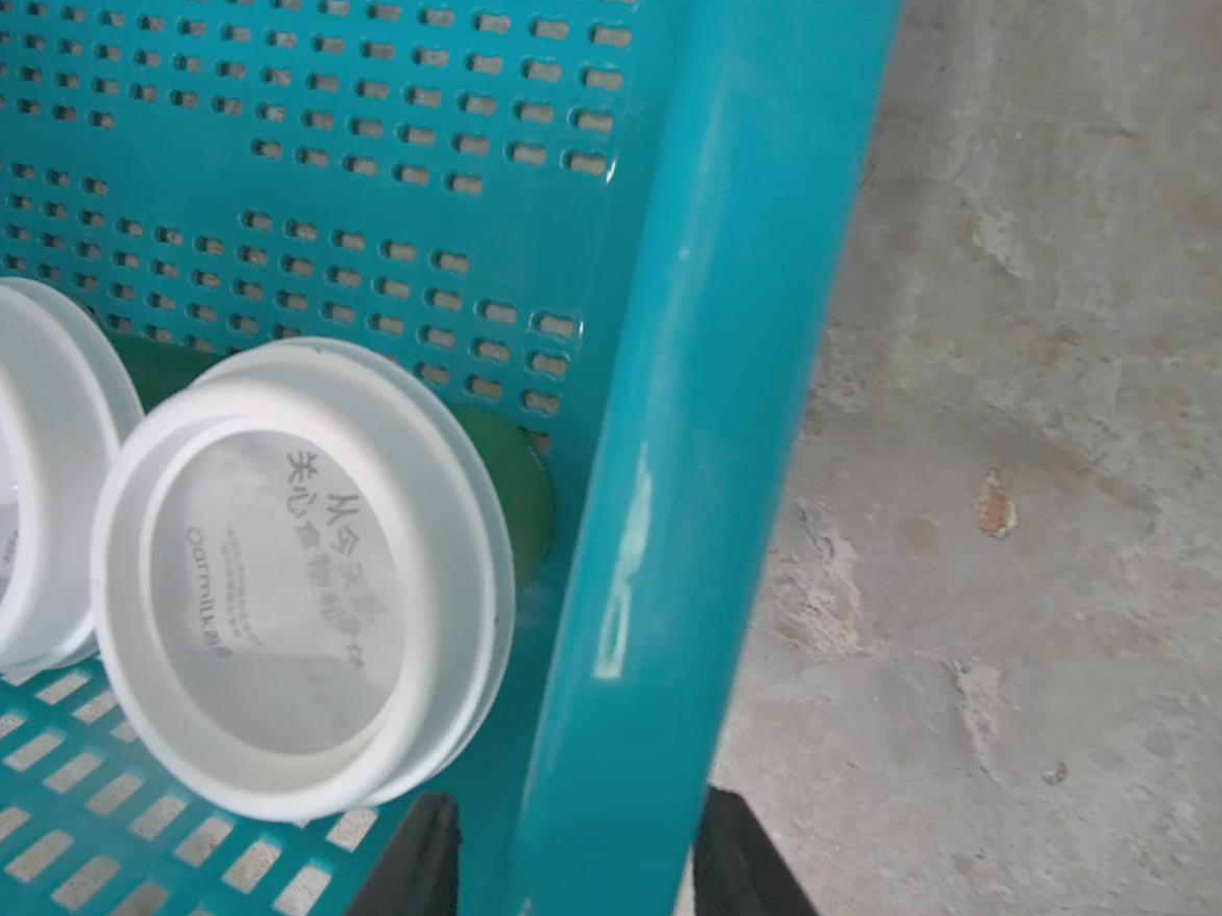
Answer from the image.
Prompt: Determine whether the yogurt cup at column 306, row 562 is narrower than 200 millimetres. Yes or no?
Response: yes

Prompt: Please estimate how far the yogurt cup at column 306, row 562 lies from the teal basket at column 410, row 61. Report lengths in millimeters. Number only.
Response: 133

